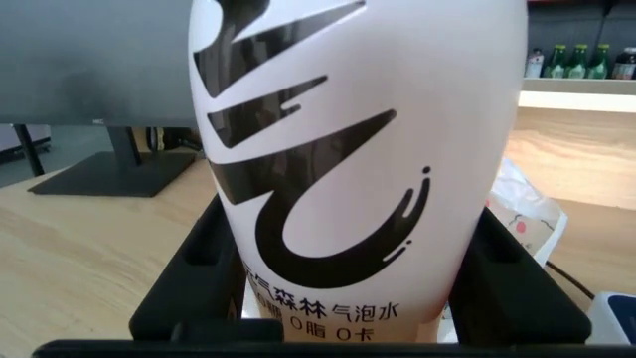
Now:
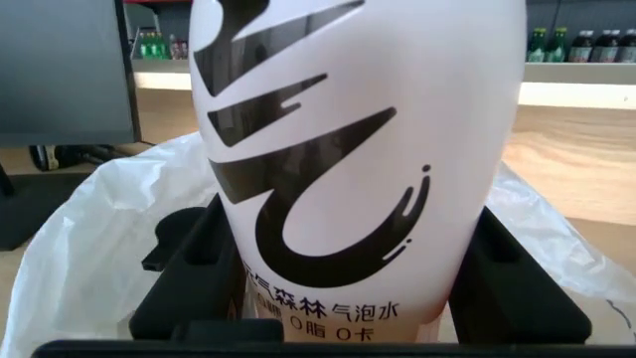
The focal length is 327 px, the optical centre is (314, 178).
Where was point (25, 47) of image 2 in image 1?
[169, 61]
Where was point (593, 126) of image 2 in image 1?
[579, 127]
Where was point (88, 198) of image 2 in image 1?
hidden
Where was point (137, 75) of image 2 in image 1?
hidden
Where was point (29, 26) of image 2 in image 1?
[174, 47]
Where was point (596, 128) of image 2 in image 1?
[582, 128]
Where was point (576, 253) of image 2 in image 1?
[527, 196]
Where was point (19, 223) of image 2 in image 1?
[151, 181]
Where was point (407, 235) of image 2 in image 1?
on the gripper
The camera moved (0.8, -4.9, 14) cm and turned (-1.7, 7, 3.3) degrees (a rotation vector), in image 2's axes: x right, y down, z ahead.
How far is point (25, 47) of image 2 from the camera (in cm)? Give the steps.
In image 1: (169, 61)
Lens distortion: small
Without the rotation = (169, 61) rotated by (1.7, -7, -3.3) degrees = (109, 52)
Disparity in x = 109 - 25 = 84 px
Pixels from centre = 109 - 314 = -205 px
Depth = (focal length * move right - pixels from centre * move ahead) / disparity = (327 * 0.8 - (-205) * 14) / 84 = (261.6 - (-2870)) / 84 = 3131.6 / 84 = 37.3 cm
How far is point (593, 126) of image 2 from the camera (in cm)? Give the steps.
In image 1: (579, 127)
Lens distortion: small
Without the rotation = (579, 127) rotated by (1.7, -7, -3.3) degrees = (516, 109)
Disparity in x = 516 - 593 = -77 px
Pixels from centre = 516 - 314 = 202 px
Depth = (focal length * move right - pixels from centre * move ahead) / disparity = (327 * 0.8 - 202 * 14) / (-77) = (261.6 - 2828) / (-77) = -2566.4 / (-77) = 33.3 cm
